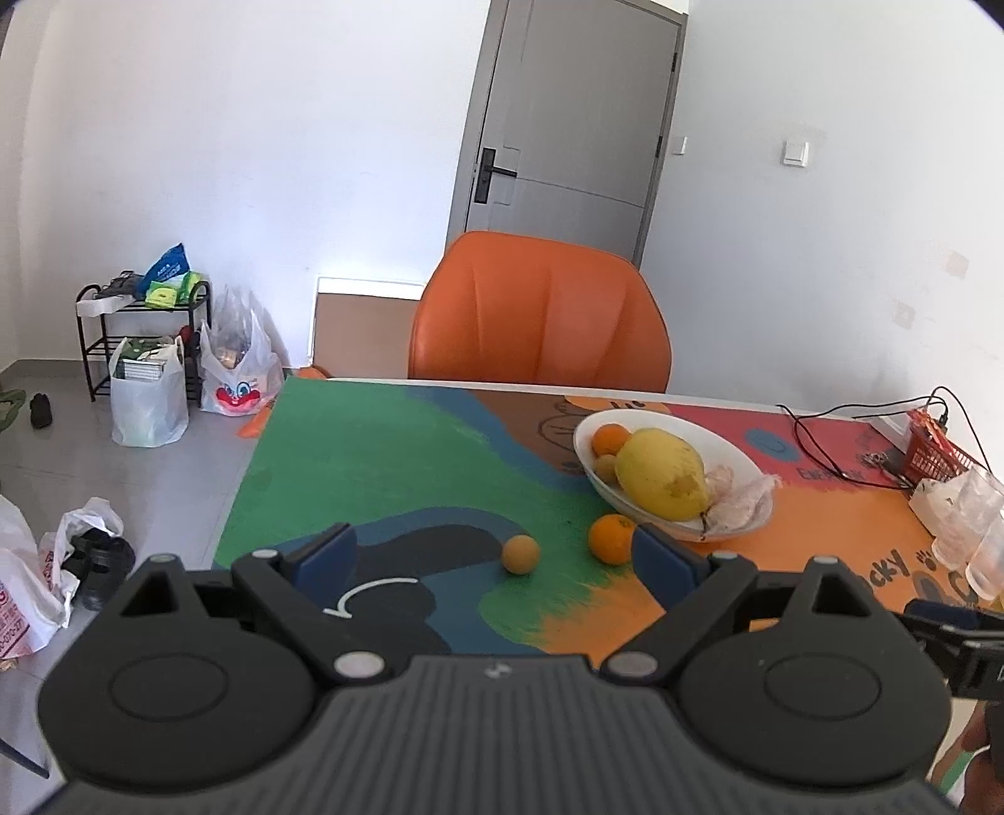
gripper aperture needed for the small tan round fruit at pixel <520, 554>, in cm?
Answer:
2.7 cm
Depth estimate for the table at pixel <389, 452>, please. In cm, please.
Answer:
41.9 cm
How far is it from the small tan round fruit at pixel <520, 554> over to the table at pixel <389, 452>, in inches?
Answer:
6.8 in
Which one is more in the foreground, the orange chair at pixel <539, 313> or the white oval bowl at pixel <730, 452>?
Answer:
the white oval bowl
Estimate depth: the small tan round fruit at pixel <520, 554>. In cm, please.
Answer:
30.5 cm
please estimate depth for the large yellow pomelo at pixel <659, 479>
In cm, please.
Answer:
31.9 cm
